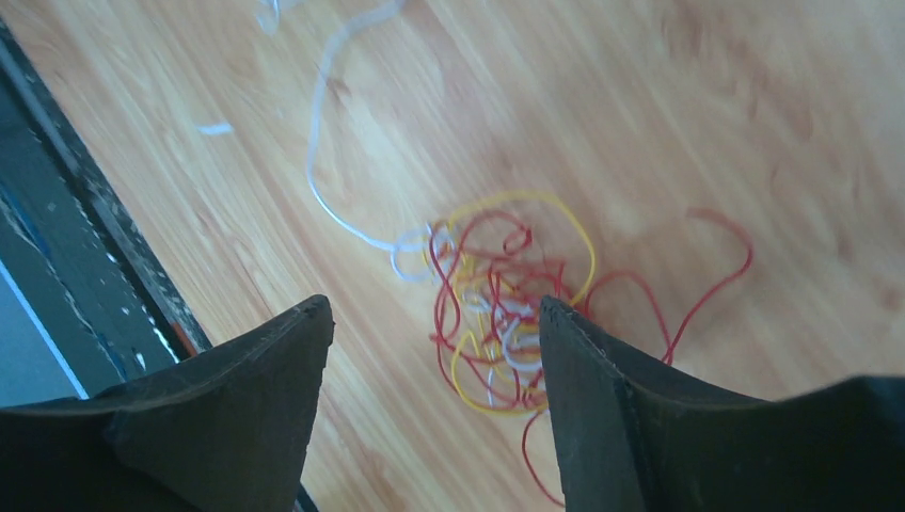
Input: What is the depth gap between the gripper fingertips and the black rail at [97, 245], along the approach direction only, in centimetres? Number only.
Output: 15.5
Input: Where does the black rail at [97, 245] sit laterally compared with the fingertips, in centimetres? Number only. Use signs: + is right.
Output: -27.6
